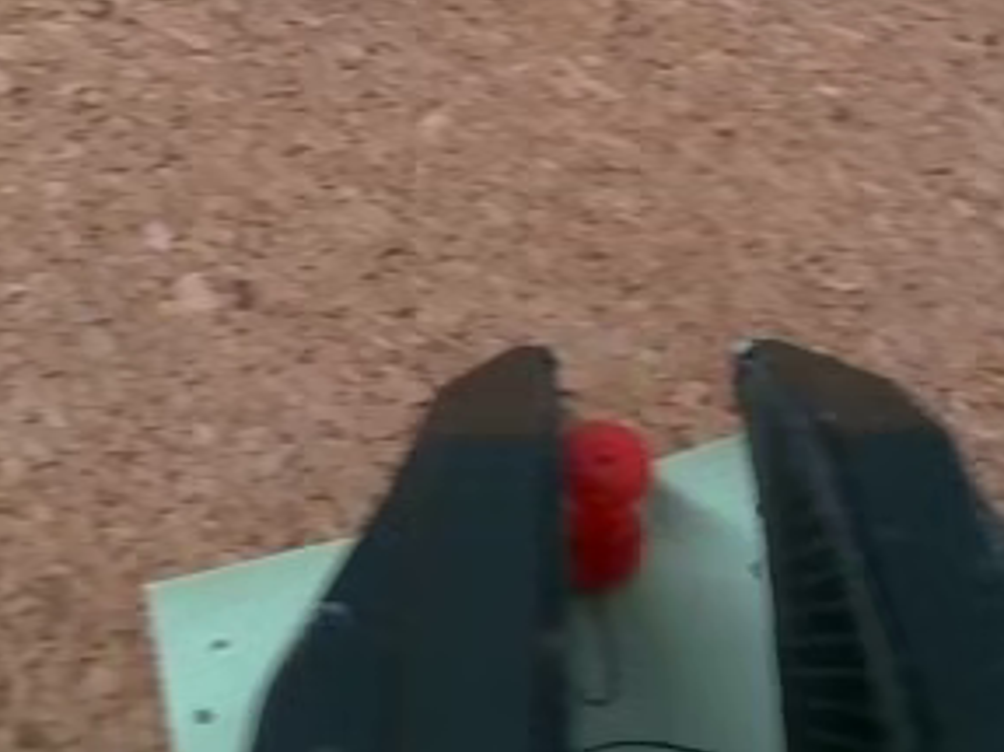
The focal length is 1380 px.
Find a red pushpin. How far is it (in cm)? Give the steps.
Location: (603, 498)
Edges: (610, 421), (610, 589)
Apparent size = 589 − 421 = 168 px
True size ≈ 1.3 cm
Depth = focal length × true size / apparent size = 1380 × 1.3 / 168 = 10.7 cm
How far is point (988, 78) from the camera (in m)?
0.131
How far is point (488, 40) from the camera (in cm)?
13.1
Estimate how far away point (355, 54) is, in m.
0.129
